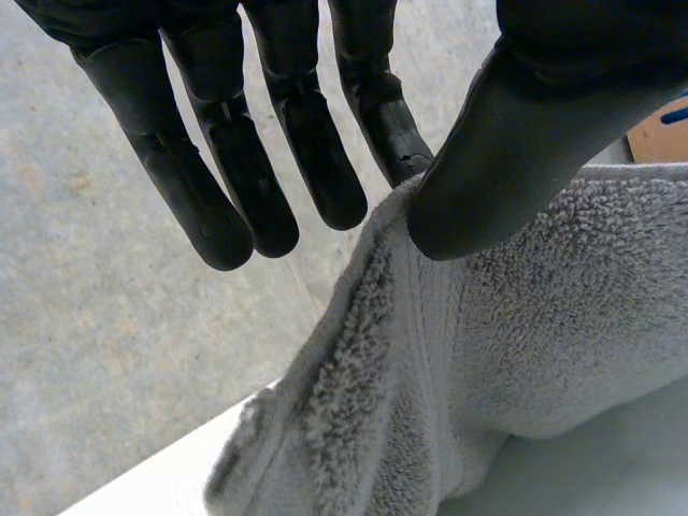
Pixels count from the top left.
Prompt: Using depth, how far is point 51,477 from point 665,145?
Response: approximately 172.9 cm

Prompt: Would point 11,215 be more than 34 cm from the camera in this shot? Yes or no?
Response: yes

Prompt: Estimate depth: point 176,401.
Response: approximately 64.6 cm

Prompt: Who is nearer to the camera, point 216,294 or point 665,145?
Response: point 216,294

